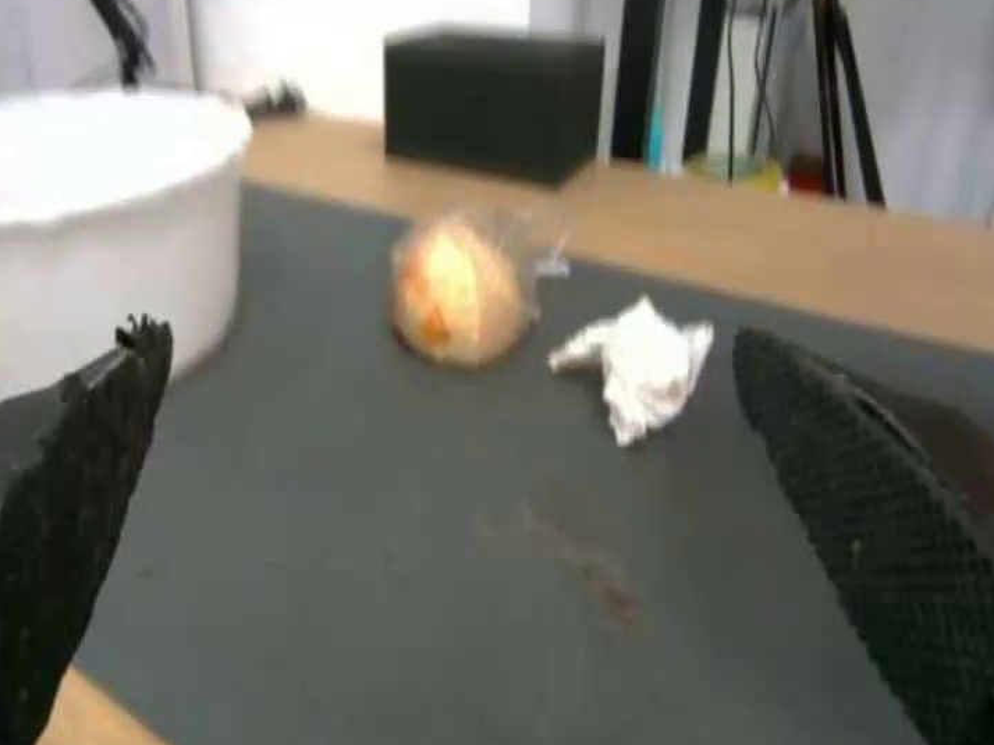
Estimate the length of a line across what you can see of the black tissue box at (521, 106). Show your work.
True size ≈ 22.8 cm
Endpoints: (385, 92), (599, 114)
Apparent size = √((599 - 385)² + (114 - 92)²) = 215 px
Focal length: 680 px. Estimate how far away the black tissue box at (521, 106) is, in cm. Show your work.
Distance from the camera = focal length × true size / apparent size = 680 × 22.8 / 215 = 72.1 cm
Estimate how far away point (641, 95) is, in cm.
83.8
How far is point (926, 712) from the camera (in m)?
0.08
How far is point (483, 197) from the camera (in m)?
0.64
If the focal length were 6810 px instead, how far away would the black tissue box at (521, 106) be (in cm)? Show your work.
Distance from the camera = focal length × true size / apparent size = 6810 × 22.8 / 215 = 722.2 cm
